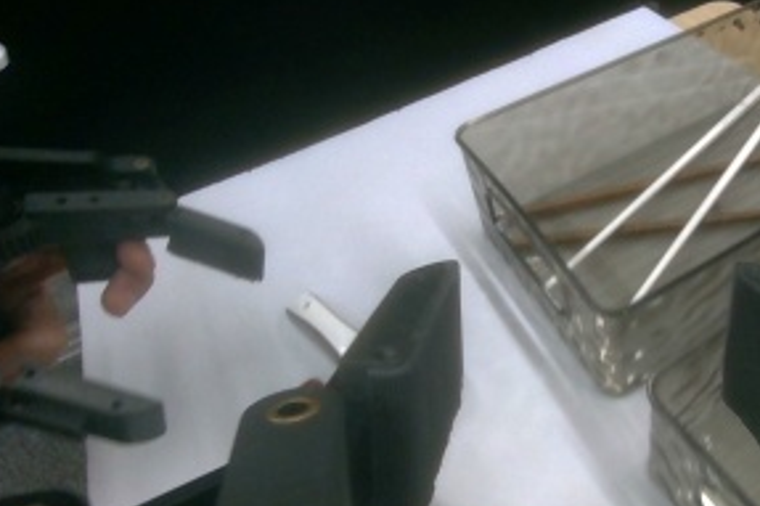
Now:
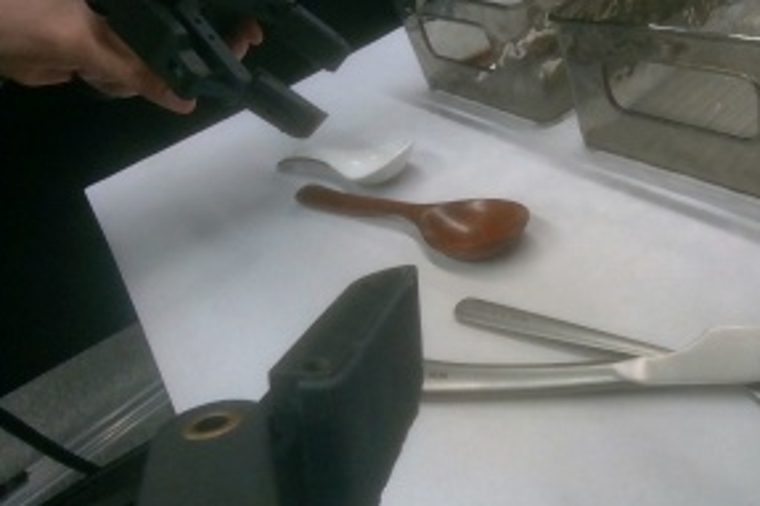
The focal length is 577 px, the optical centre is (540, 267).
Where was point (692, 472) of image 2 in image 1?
out of view
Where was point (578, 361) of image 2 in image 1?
out of view
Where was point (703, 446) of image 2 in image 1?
out of view
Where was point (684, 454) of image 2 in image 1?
out of view
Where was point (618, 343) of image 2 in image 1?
out of view
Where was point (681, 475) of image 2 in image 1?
out of view
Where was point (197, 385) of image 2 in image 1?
out of view
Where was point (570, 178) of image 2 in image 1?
out of view
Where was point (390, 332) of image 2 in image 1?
on the gripper
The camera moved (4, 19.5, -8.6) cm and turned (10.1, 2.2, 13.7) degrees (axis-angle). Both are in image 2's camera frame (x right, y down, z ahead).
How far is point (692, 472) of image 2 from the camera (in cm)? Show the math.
Match in image 1: out of view, so can't triangulate
Depth: about 18.2 cm
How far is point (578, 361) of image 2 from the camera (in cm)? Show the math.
Match in image 1: out of view, so can't triangulate
Depth: about 22.3 cm
